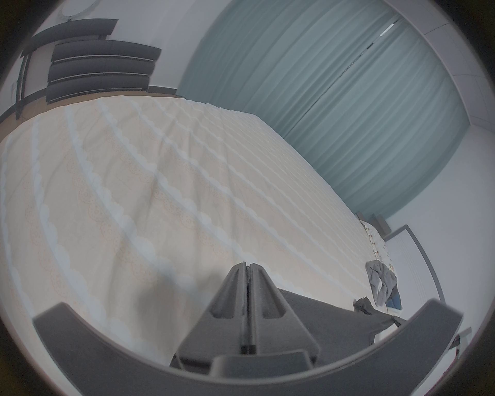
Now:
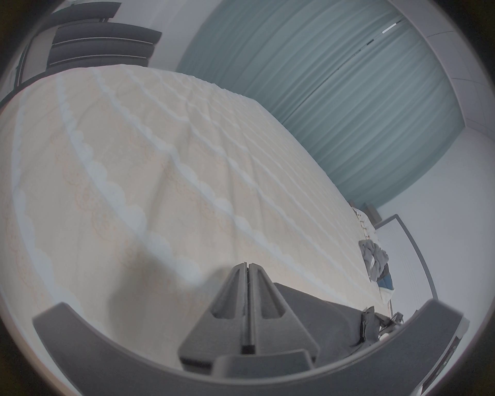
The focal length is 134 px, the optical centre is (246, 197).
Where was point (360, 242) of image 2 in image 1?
[367, 264]
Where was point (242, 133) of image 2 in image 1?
[228, 168]
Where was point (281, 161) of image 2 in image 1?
[276, 193]
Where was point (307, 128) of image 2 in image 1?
[310, 141]
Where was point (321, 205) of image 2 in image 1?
[322, 238]
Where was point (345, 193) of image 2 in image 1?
[353, 206]
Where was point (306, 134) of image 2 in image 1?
[310, 147]
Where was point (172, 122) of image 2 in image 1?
[137, 176]
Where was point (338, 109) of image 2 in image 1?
[341, 119]
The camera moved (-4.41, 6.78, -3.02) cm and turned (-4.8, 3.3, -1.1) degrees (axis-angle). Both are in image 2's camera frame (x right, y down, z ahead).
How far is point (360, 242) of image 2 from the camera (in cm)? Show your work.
Same point in image 1: (367, 264)
Lens distortion: too large to triangulate
Depth: about 56.8 cm
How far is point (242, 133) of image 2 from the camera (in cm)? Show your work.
Same point in image 1: (228, 168)
Lens distortion: small
Corrected for the turn = (228, 168) rotated by (4.8, -3.3, 1.1) degrees = (220, 155)
Shift in x = 220 - 242 = -22 px
Pixels from centre = 220 - 246 = -26 px
Depth = (focal length * move right - pixels from centre * move ahead) / shift = (134 * (-4.41) - (-26) * (-3.02)) / (-22) = (-590.94 - 78.52) / (-22) = -669.46 / (-22) = 30.4 cm
